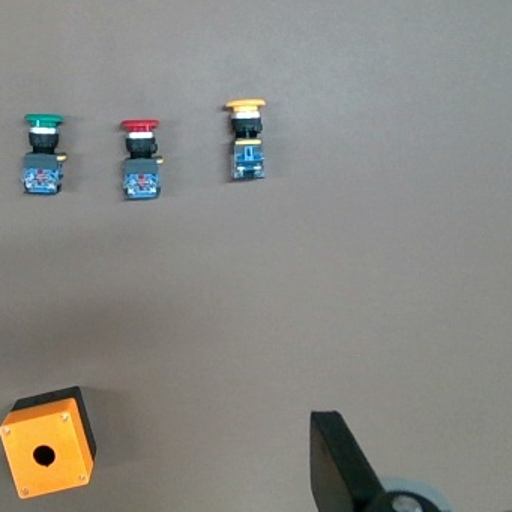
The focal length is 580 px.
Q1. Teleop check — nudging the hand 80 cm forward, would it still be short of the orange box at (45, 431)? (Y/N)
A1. N.

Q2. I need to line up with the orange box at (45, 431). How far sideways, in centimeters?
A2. It comes to 11.3 cm to the left.

